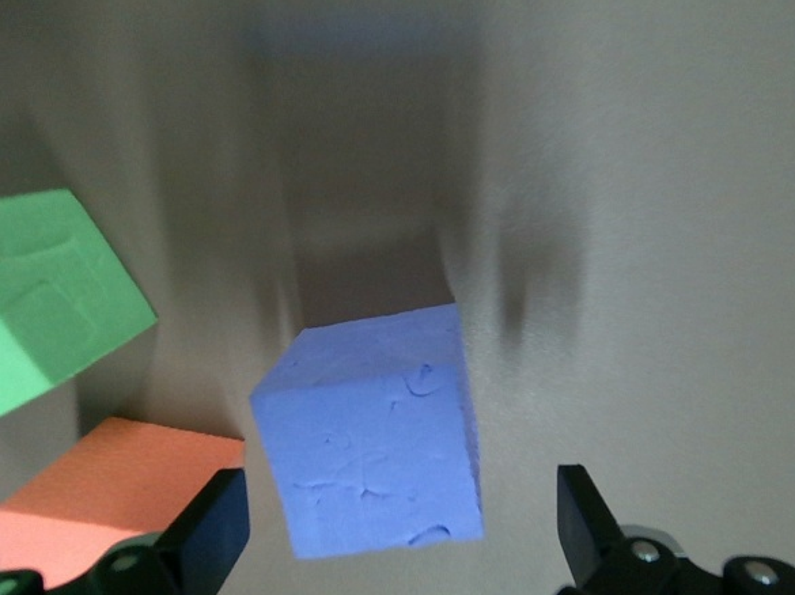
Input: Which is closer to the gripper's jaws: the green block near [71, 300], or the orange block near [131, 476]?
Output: orange block
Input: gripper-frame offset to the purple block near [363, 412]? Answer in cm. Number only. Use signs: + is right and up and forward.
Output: (-1.0, 2.4, -1.2)
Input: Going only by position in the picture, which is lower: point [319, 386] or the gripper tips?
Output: the gripper tips
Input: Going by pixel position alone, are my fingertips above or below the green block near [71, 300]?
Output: below
